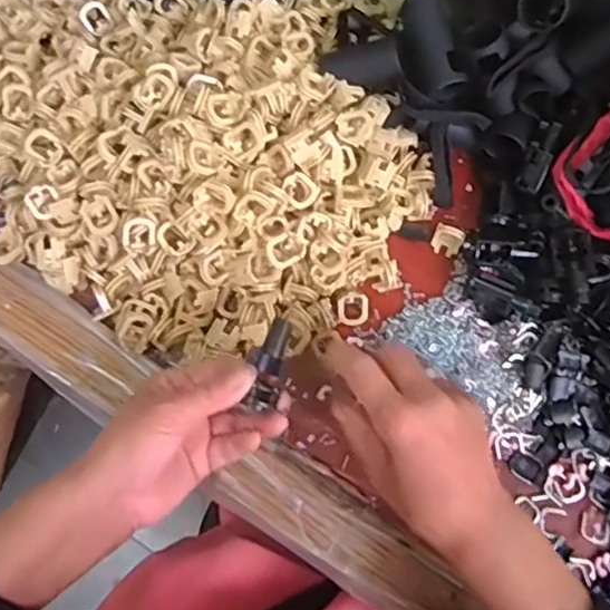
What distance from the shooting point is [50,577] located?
33.9 centimetres

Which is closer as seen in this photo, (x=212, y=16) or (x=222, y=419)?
(x=222, y=419)

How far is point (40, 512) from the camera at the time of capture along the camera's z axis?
0.333 metres

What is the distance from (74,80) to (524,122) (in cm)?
32.6

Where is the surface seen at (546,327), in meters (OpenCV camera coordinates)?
(0.173, 0.014, 0.447)

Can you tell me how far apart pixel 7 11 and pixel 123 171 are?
0.192m

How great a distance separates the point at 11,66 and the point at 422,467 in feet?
1.309

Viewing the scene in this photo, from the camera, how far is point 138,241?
42.4cm

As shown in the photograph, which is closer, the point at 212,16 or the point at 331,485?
the point at 331,485

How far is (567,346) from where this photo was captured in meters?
0.446

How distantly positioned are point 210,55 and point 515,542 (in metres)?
0.369

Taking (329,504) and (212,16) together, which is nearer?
(329,504)

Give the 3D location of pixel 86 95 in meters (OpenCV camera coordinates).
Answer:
(-0.158, -0.152, 0.437)

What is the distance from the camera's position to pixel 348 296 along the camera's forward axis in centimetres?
44.8

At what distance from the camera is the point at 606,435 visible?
17.03 inches

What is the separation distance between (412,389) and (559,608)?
0.123 meters

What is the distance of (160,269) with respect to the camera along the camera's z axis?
434 mm

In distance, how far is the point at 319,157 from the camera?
16.48 inches

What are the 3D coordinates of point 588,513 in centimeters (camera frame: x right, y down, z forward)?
(18.9, 13.7, 43.0)

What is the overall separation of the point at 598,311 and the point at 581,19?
0.201m

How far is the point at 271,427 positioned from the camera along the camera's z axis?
14.72 inches
